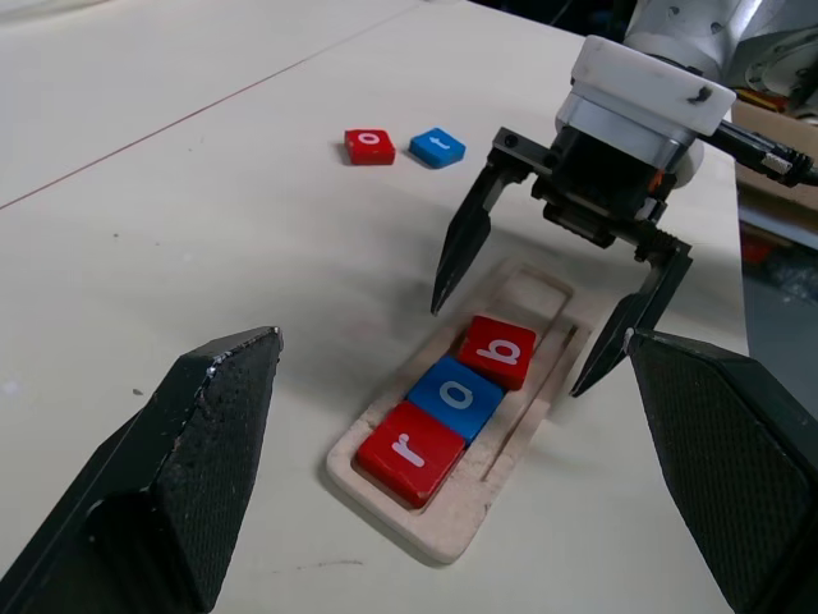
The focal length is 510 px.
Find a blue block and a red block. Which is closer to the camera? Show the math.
Blue block: at (450, 393), depth ≈ 22.5 cm
Red block: at (410, 453), depth ≈ 20.1 cm
Compare the depths: 20.1 < 22.5
Closer: red block
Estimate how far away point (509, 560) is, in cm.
18.3
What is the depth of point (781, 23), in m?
0.206
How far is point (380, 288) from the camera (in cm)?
27.4
